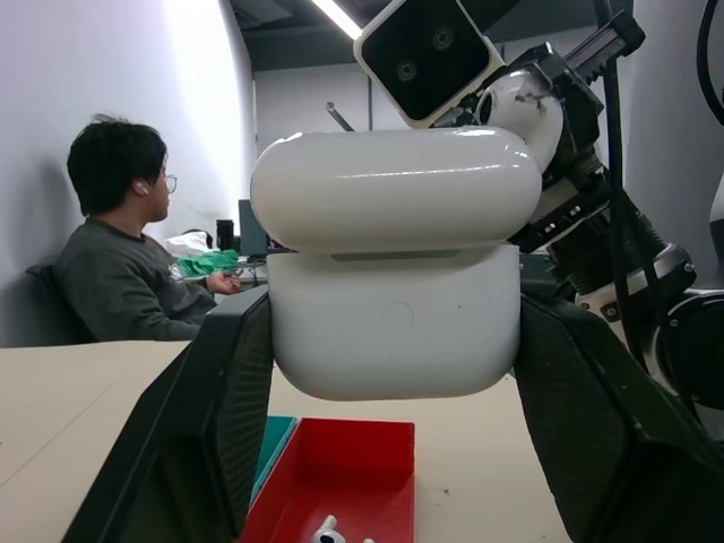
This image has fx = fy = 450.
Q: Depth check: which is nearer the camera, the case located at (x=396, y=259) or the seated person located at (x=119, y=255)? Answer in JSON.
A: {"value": "case"}
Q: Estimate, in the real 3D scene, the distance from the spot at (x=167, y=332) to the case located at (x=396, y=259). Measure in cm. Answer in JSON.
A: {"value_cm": 85.0}
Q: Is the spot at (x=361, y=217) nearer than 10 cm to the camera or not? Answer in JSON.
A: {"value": true}
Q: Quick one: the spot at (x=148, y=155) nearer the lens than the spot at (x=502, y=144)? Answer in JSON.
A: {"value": false}
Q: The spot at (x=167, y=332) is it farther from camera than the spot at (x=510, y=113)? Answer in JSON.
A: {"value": true}
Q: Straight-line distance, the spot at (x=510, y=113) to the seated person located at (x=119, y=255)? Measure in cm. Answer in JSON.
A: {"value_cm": 87.8}
